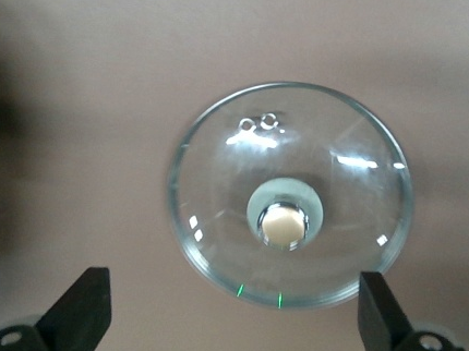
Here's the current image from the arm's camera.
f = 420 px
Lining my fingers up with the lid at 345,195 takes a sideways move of 9.3 centimeters right.
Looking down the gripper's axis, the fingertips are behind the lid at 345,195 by 25.6 centimeters.
